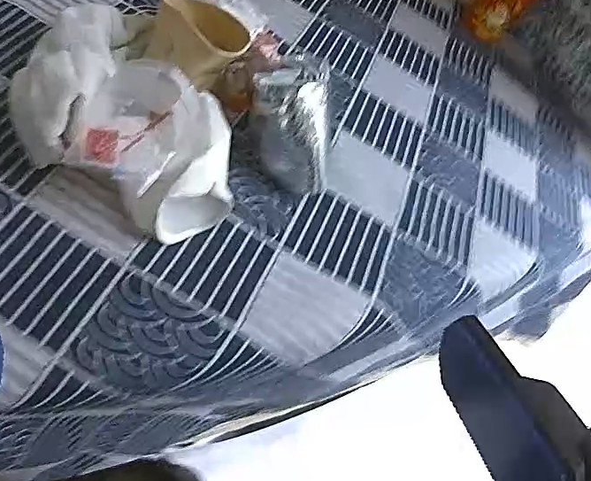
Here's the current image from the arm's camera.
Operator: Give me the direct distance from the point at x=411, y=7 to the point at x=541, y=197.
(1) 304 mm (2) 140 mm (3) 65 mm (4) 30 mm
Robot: 1
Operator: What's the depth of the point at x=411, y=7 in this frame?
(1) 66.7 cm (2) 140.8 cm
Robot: 1
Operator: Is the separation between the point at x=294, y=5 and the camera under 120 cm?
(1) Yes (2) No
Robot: 1
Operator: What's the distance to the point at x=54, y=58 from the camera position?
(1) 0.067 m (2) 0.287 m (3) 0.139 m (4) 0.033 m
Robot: 2
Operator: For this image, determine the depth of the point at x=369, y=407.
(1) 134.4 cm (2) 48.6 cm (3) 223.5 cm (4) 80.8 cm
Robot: 1
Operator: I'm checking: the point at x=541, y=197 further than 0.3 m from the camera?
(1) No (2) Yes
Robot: 2
